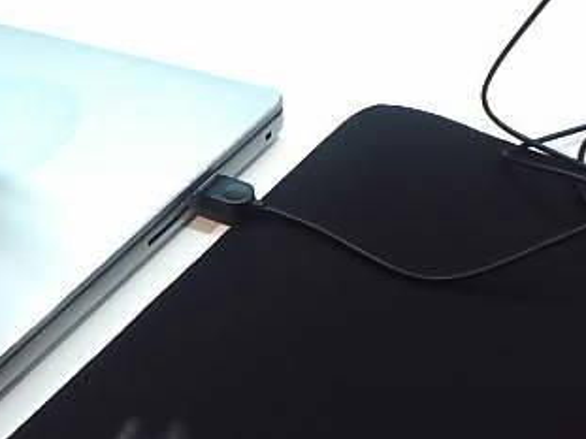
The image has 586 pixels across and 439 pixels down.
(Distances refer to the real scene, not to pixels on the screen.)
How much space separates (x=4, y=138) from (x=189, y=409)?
6.82 inches

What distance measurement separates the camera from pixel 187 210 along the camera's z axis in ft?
1.123

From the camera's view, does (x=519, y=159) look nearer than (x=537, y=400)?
No

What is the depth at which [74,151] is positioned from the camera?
0.365 m

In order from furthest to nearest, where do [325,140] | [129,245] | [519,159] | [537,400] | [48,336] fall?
[325,140]
[519,159]
[129,245]
[48,336]
[537,400]

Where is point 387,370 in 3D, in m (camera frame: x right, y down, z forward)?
(0.029, 0.047, 0.278)

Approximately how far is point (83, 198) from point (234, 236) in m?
0.063

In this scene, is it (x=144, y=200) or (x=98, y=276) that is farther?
(x=144, y=200)

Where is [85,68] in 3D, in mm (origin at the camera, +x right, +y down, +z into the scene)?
(-105, -76, 424)

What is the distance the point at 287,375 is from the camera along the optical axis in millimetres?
279

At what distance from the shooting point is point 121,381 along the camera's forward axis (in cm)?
28.1

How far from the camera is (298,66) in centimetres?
45.0

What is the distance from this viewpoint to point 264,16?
50.4 cm

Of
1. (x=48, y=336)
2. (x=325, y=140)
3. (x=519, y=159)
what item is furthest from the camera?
(x=325, y=140)

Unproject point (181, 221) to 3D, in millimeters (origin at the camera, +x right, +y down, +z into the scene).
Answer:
(-44, 1, 341)

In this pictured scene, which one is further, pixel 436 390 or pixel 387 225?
pixel 387 225

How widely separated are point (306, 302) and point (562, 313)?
84 mm

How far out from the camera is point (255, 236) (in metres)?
0.333

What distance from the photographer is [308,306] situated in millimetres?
302

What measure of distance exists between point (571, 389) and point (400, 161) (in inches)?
5.03

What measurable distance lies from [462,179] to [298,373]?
0.118 m

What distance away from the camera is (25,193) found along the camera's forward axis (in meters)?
0.343

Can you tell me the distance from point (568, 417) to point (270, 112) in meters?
0.181
